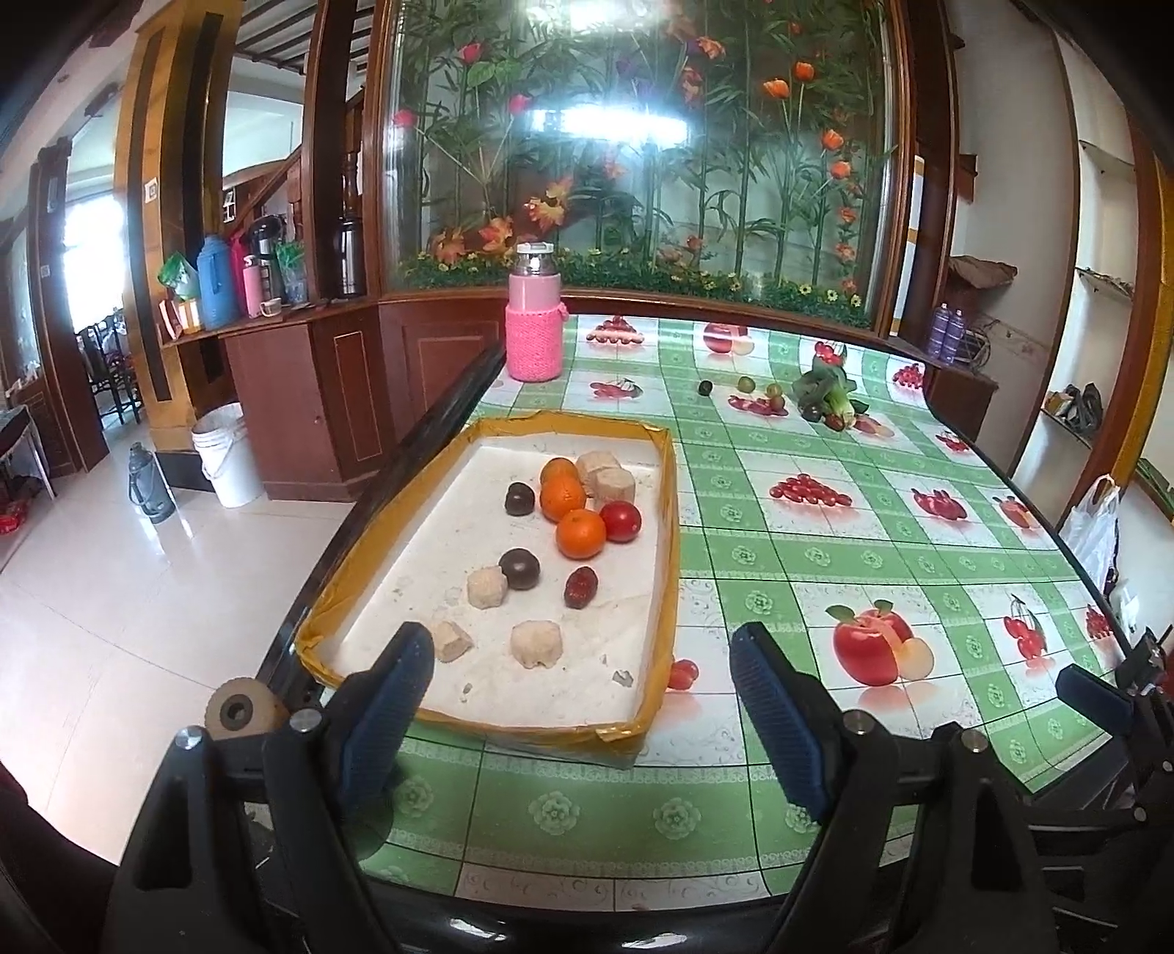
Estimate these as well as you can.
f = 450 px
Operator: Which one is closer up, the small beige chunk at (536, 641) or the knitted cover at (532, 332)?
Robot: the small beige chunk
Operator: Do you know how wide the small beige chunk at (536, 641) is? Roughly is fine.
Robot: 1 inch
